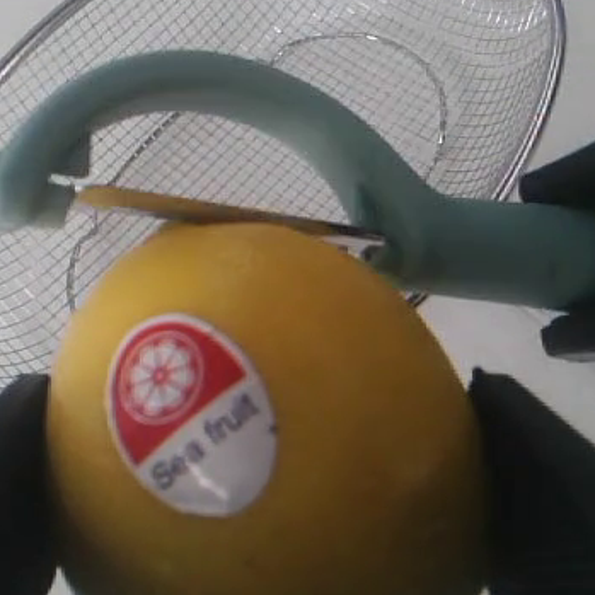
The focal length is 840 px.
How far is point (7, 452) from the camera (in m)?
0.097
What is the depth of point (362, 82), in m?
0.421
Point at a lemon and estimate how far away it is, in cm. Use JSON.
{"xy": [256, 435], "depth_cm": 9.1}
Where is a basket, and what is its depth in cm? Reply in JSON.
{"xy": [531, 2], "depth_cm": 37.4}
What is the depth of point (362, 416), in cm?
9.4
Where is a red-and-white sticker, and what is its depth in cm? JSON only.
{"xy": [191, 411], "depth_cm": 9.2}
